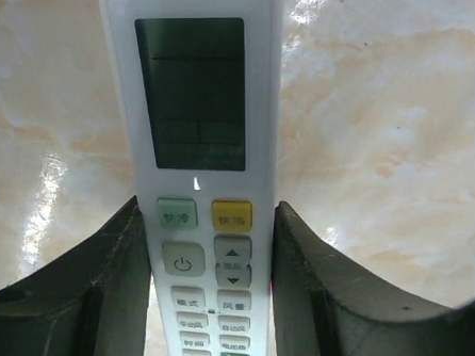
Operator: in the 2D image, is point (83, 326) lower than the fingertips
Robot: Yep
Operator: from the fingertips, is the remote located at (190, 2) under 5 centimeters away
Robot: Nope
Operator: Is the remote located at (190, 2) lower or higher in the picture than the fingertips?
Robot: Higher
